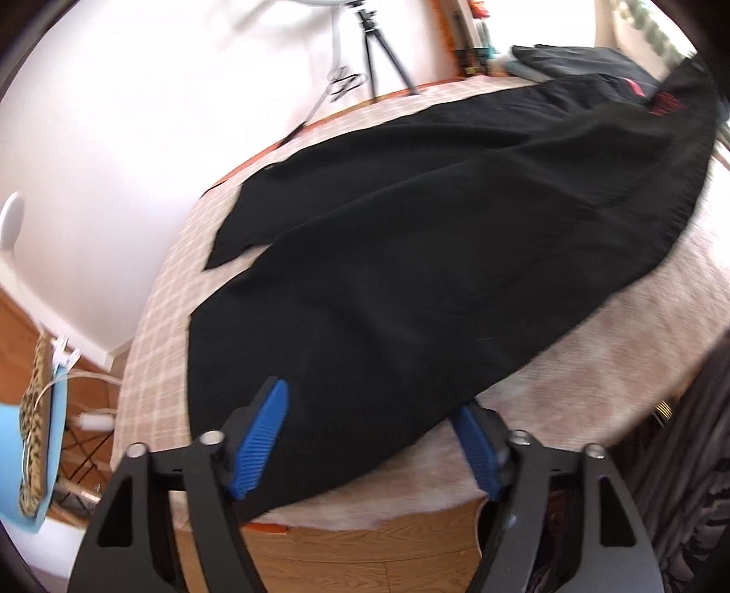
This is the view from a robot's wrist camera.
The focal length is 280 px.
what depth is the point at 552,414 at About 9.6 cm from the camera.
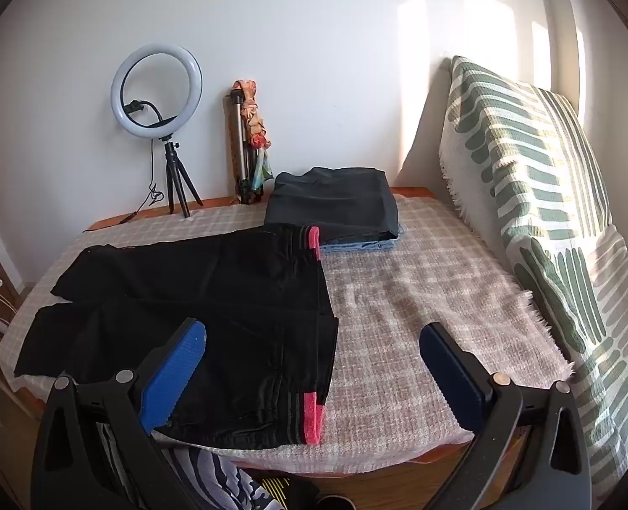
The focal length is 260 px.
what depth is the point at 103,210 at About 70.1 cm from the camera.
